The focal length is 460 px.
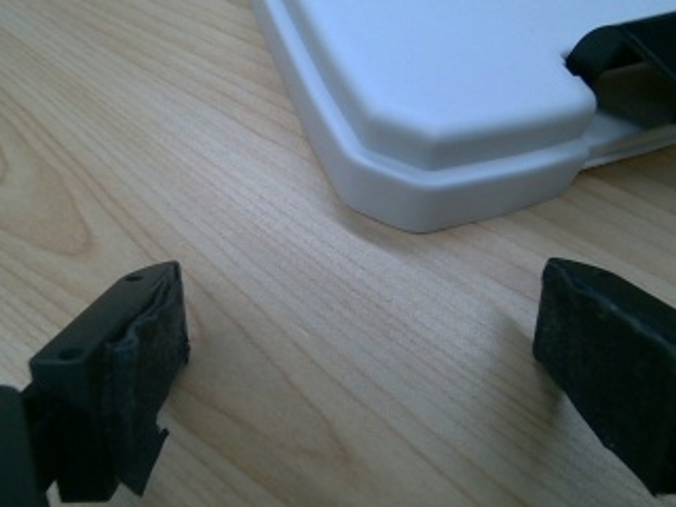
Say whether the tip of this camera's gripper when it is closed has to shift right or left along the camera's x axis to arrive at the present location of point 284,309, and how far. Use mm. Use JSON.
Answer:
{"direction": "left", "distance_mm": 18}

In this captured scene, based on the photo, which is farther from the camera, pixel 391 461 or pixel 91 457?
pixel 391 461

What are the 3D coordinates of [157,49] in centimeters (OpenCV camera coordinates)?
(-6.1, -6.9, 15.3)

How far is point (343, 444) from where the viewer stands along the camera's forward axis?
0.097 metres

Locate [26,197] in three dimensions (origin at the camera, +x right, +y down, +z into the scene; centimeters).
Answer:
(-8.6, -1.5, 12.3)

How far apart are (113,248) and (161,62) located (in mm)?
71

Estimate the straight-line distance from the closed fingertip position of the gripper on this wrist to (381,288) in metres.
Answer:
0.006

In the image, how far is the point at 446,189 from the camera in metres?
0.108

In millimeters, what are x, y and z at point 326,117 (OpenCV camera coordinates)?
(-3, -35, 117)

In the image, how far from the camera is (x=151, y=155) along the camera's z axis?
0.131m

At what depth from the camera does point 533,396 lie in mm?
103

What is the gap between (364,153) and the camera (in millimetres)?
110

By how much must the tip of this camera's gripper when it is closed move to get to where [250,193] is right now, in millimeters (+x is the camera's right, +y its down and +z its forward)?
(-29, -23, 14)

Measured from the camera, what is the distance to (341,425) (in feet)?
0.323

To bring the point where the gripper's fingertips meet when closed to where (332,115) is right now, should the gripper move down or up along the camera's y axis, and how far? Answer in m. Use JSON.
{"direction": "up", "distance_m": 0.041}

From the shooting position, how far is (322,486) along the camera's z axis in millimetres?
93

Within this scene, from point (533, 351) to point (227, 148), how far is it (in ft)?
0.320

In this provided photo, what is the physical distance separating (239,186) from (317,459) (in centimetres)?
7.3

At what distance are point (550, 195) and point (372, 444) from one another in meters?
0.081

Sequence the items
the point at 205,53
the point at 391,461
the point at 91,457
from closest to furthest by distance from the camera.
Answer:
the point at 91,457 < the point at 391,461 < the point at 205,53

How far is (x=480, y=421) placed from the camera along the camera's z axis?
3.94 inches

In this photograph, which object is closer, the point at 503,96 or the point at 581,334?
the point at 581,334

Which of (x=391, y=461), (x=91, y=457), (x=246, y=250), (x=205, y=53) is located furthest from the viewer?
(x=205, y=53)

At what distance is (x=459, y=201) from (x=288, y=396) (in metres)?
0.061

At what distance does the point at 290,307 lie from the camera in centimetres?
11.1

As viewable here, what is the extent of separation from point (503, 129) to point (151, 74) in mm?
111
